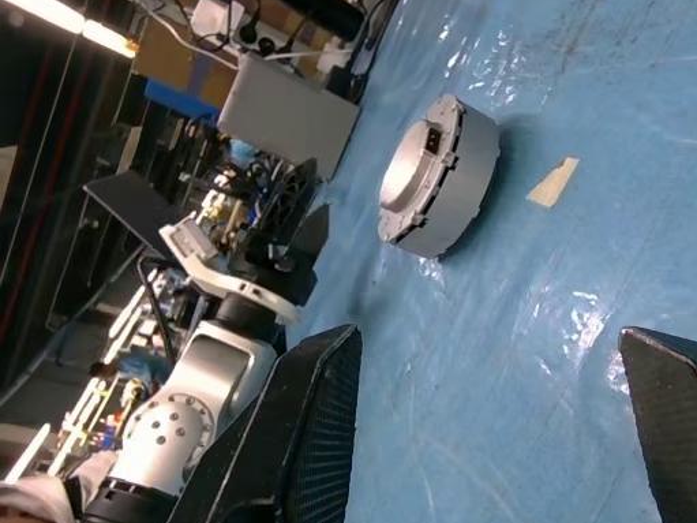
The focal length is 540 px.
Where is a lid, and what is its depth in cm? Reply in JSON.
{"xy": [412, 170], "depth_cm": 28.8}
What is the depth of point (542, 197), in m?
0.257
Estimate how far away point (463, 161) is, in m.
0.281
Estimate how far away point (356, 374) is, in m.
0.100
